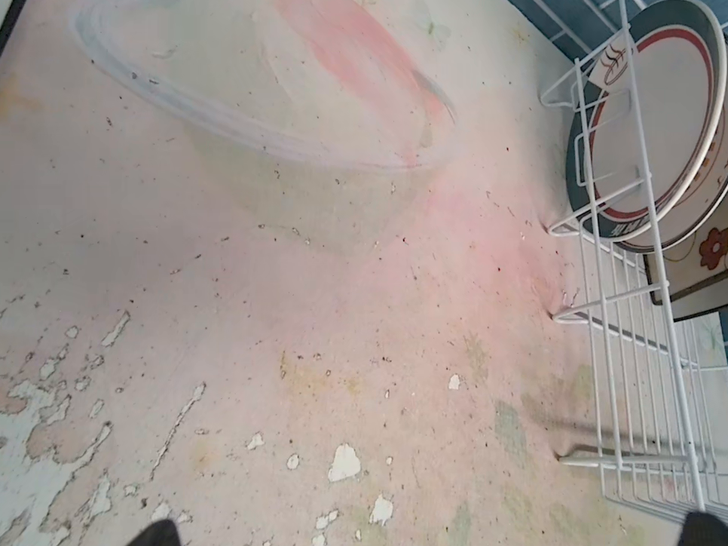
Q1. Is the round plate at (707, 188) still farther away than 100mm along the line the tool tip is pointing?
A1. Yes

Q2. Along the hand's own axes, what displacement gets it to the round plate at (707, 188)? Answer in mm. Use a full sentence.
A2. In the tool frame, the offset from the fingertips to the round plate at (707, 188) is 216mm to the right, 61mm down and 306mm forward.

